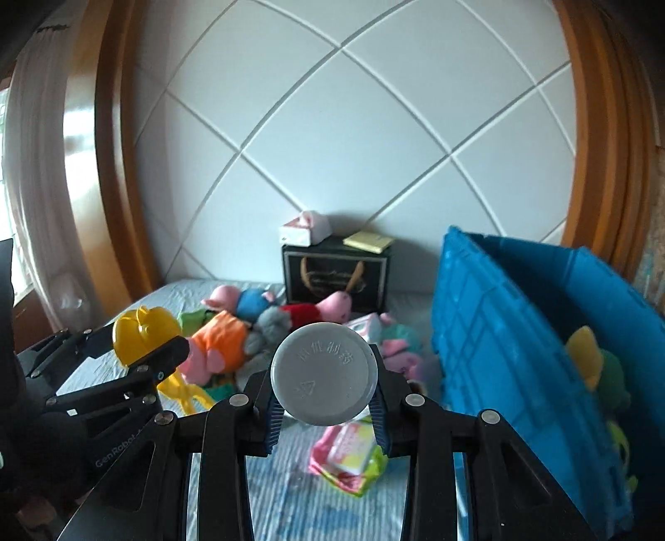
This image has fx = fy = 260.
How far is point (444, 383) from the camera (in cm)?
37.2
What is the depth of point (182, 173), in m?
0.702
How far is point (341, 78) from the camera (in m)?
0.514
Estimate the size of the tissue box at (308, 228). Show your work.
Real size ~ 13.6 cm
Edge pixels: (284, 244), (326, 217)
Size in the image = sqrt((326 - 284)**2 + (244 - 217)**2) = 50 px
